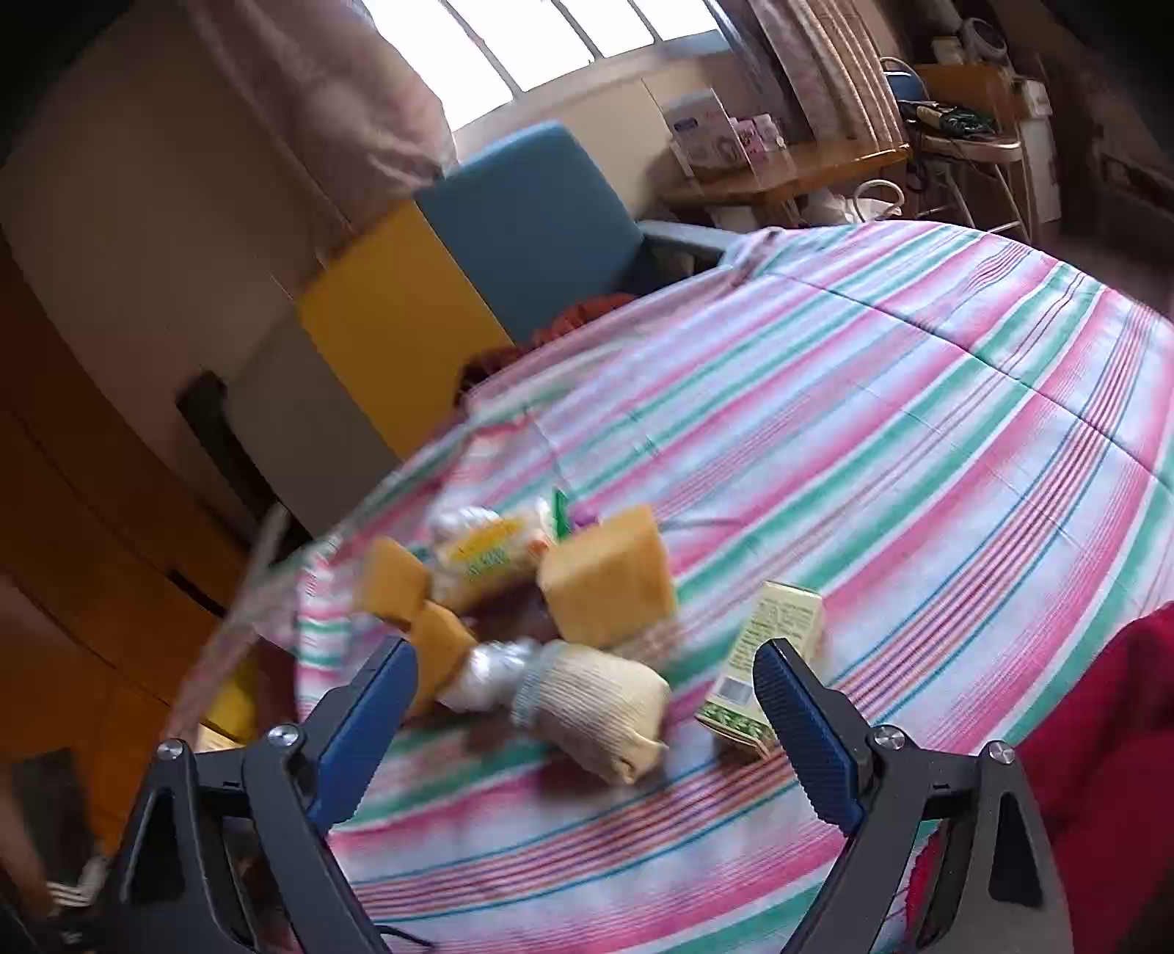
Width of the tan blocks @ column 610, row 588 please. (in cm)
Answer:
around 6.6 cm
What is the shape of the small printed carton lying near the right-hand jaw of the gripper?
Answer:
It is a rectangular box.
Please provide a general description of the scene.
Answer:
A gripper with two blue-padded jaws is positioned above a surface covered with a striped cloth, on which several small items are gathered. Behind it stand a seat with a multicoloured backrest and a curtained, bright window. Further household items, including a wooden table, are visible in the background.
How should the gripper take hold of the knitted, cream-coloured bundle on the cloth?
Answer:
Gently, around its middle.
